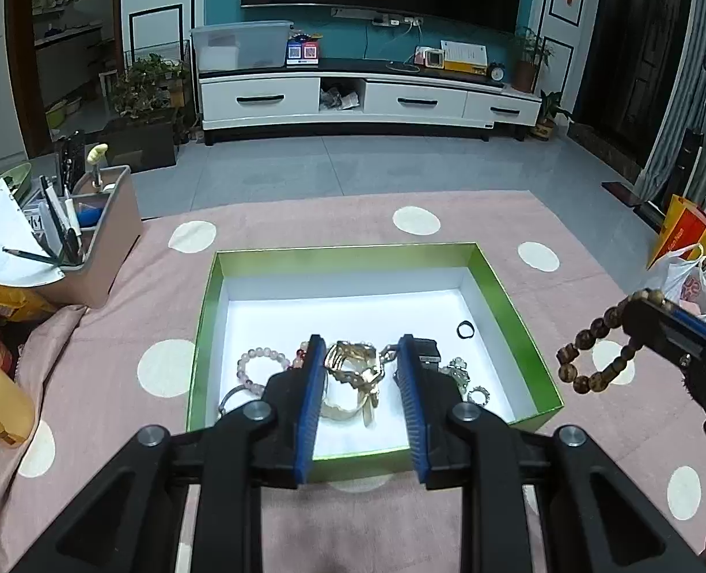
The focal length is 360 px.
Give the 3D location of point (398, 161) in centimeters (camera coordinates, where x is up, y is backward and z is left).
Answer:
(61.8, -166.7, -22.7)

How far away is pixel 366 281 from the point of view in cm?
38.4

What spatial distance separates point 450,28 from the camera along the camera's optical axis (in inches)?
66.03

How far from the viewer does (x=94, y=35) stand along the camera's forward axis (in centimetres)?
210.1

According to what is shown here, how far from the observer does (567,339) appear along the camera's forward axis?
37.2 centimetres

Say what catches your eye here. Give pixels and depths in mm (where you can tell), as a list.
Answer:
- gold bracelet (355, 379)
- wooden bead bracelet (599, 350)
- green box (516, 327): 300 mm

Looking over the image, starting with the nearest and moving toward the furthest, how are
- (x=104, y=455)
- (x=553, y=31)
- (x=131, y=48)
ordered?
(x=104, y=455)
(x=131, y=48)
(x=553, y=31)

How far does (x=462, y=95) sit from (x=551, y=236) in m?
1.59

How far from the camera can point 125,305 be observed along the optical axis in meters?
0.36

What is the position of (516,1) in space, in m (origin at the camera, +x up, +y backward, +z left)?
(1.789, -1.518, -1.051)

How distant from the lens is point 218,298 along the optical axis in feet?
1.08

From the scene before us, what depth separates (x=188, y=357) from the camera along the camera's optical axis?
32.5 centimetres

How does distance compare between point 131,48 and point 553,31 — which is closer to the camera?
point 131,48

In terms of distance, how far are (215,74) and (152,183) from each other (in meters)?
0.61

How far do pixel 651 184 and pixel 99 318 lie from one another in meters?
2.65

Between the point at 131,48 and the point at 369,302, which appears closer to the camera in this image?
the point at 369,302

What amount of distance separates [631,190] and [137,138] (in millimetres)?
2963

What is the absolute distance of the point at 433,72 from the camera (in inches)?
66.12
